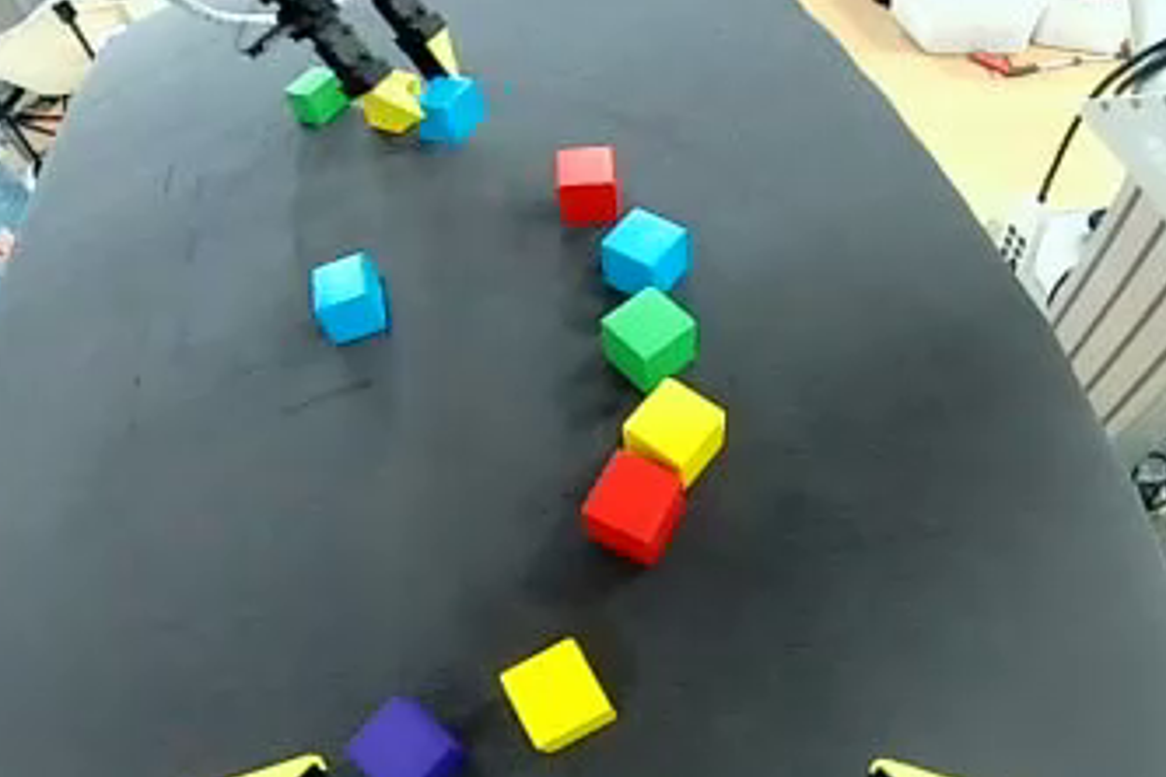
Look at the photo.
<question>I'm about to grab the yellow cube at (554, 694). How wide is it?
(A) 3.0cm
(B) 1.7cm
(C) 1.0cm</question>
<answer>(A) 3.0cm</answer>
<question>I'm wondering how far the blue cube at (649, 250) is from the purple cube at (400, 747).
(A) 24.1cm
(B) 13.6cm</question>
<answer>(A) 24.1cm</answer>
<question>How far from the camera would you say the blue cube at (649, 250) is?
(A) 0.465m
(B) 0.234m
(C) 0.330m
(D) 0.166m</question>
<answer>(C) 0.330m</answer>
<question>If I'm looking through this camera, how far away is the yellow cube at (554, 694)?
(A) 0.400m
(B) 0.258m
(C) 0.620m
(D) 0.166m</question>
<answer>(B) 0.258m</answer>
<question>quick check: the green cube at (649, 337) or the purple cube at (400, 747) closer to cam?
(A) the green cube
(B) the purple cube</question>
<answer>(B) the purple cube</answer>
